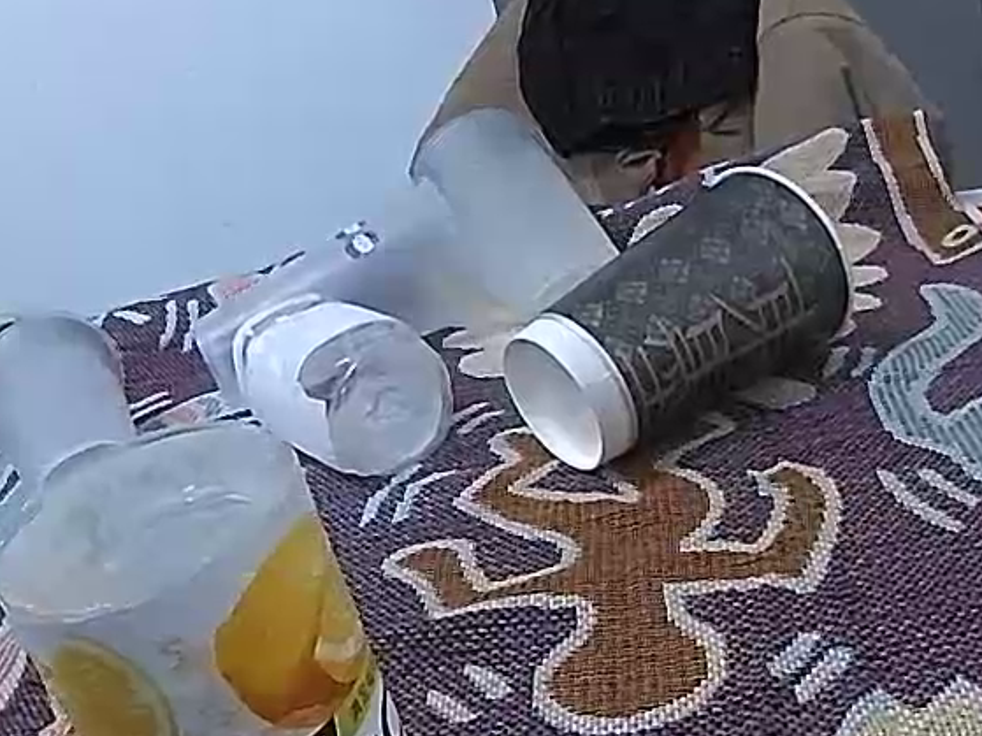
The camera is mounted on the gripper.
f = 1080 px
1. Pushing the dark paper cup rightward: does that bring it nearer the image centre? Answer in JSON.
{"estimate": "no"}
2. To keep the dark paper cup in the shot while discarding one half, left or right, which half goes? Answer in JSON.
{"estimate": "left"}
